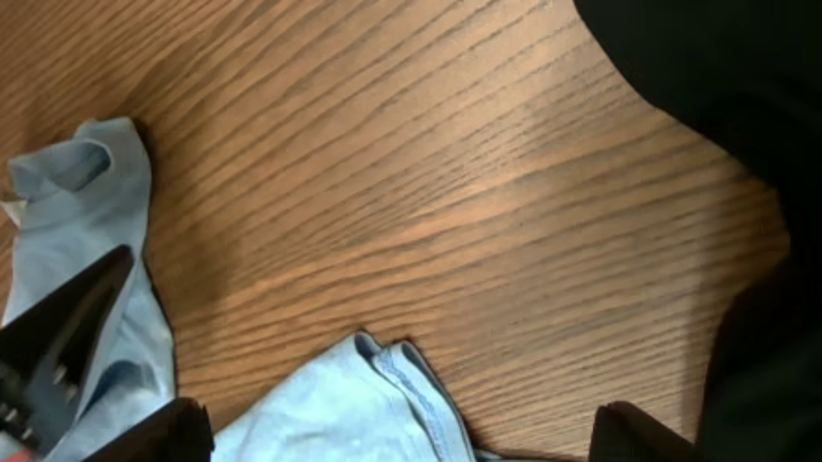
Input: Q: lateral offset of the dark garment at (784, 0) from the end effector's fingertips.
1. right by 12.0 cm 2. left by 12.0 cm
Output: 1
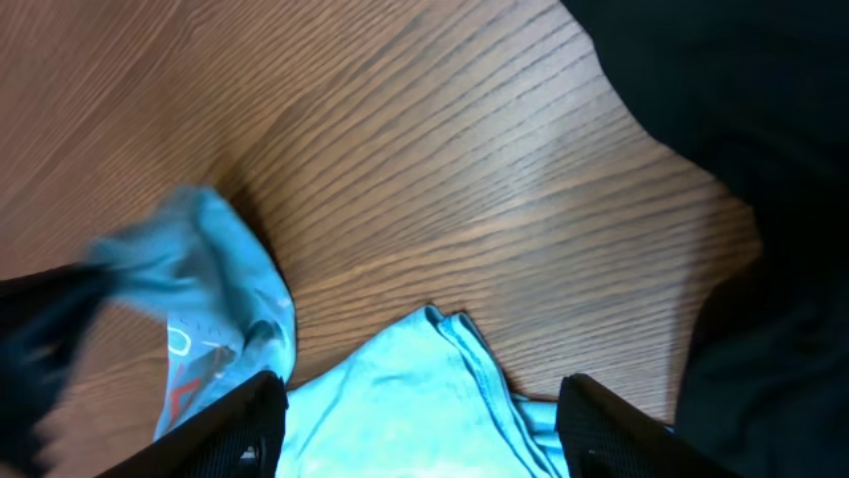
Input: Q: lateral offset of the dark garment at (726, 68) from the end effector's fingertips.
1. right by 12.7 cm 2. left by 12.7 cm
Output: 1
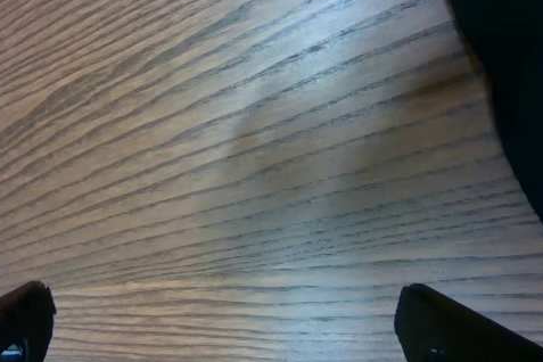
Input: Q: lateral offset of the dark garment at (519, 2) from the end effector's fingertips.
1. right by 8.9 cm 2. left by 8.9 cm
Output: 1
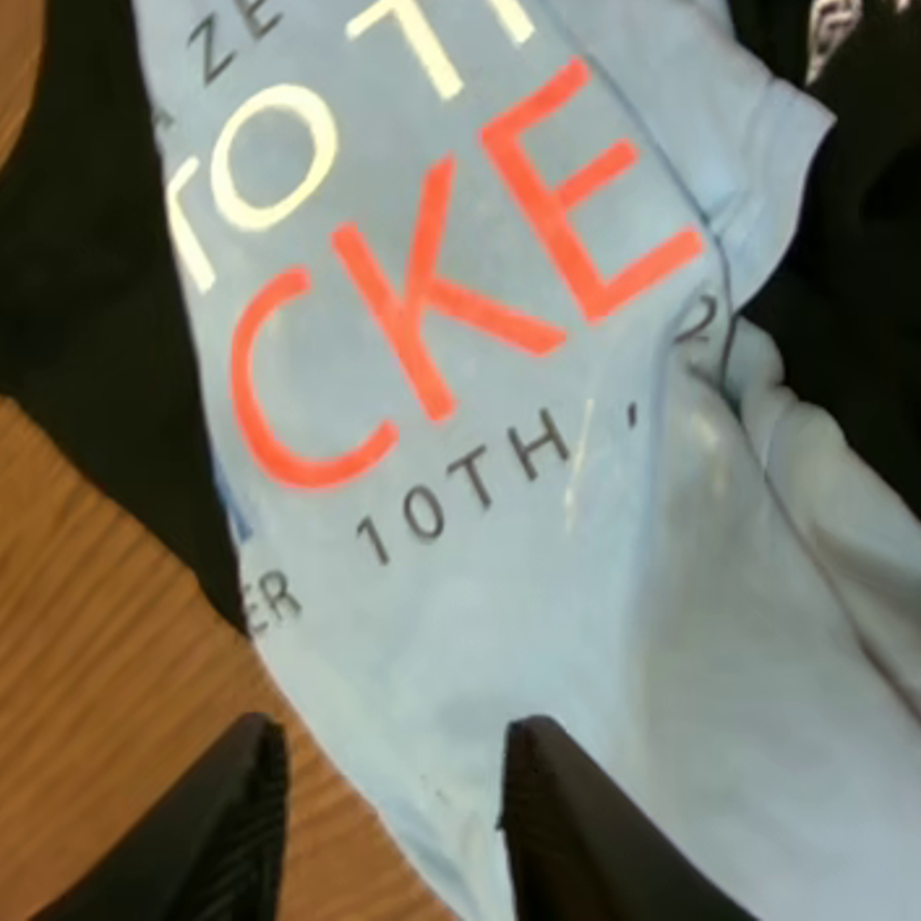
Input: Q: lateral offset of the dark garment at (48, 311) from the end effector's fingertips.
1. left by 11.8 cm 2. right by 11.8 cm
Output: 1
